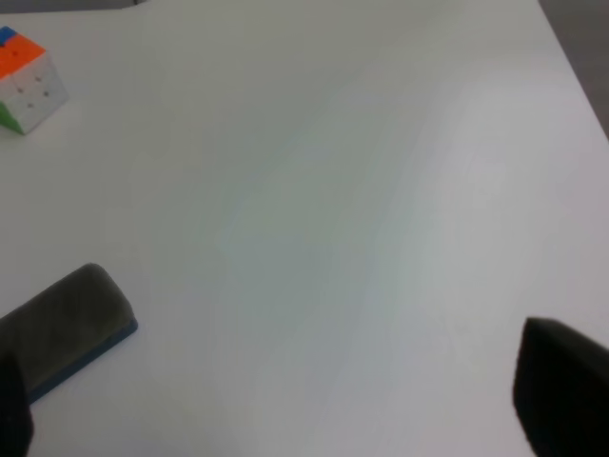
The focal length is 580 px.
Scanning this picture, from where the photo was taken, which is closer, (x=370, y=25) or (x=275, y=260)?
(x=275, y=260)

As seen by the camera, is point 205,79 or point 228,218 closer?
point 228,218

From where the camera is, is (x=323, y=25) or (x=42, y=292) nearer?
(x=42, y=292)

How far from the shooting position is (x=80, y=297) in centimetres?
39.0

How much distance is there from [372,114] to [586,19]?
43.1cm

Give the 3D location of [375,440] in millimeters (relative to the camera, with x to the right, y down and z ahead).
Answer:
(40, 122, 358)

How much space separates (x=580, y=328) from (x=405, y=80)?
26.7cm

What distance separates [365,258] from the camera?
0.431 meters

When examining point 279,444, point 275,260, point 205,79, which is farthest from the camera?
point 205,79

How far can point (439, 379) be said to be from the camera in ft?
1.247

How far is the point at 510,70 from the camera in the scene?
54.7cm

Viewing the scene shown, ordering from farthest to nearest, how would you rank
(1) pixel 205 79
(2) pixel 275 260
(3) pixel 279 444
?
1. (1) pixel 205 79
2. (2) pixel 275 260
3. (3) pixel 279 444

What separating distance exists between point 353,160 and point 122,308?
0.715 feet

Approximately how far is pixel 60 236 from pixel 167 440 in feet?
0.587

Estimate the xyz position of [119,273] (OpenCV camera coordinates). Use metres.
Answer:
(-0.137, 0.024, 0.421)

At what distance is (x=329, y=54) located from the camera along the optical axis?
1.828 ft

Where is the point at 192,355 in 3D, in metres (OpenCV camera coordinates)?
(-0.078, 0.076, 0.387)

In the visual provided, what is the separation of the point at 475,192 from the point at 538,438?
371 mm

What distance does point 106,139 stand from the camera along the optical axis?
49.3 cm

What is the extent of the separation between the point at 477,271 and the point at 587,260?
0.083m

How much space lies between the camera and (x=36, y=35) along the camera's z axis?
56.9 cm

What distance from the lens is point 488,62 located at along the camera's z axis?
21.81 inches

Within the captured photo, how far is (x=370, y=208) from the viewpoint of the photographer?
17.99 inches
